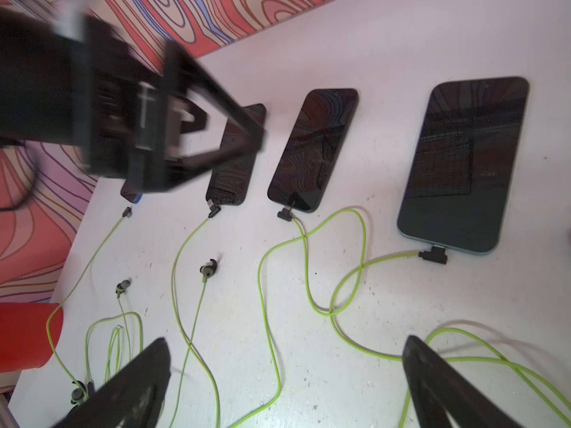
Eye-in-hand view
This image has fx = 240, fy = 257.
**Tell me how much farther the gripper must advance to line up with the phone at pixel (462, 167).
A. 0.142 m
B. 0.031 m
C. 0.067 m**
A

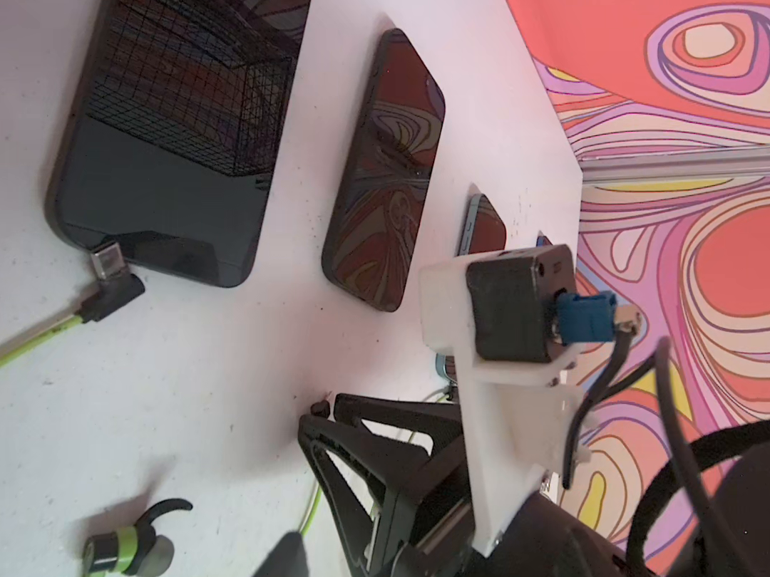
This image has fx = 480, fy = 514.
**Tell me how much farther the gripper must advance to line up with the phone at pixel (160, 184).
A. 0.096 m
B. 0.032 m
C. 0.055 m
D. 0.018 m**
A

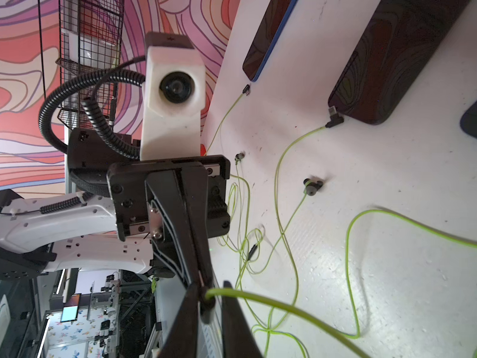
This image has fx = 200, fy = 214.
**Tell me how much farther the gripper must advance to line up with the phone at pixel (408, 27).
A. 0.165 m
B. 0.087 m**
A

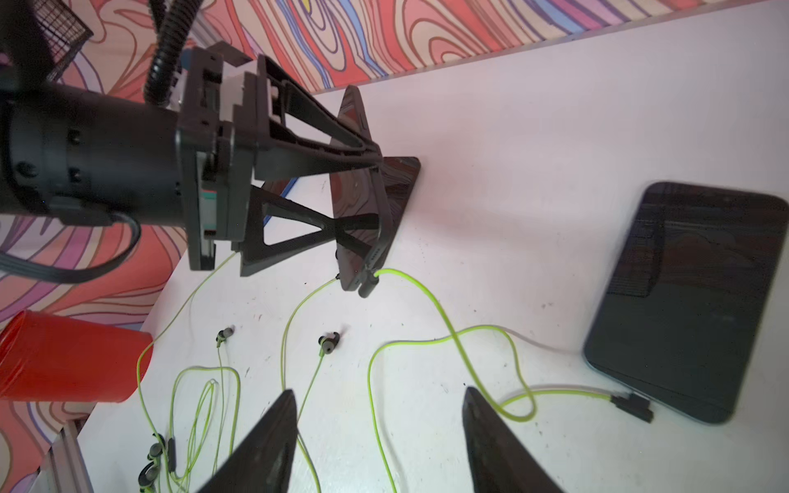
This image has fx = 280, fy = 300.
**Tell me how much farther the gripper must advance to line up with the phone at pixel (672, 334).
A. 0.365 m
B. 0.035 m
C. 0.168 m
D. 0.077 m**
D

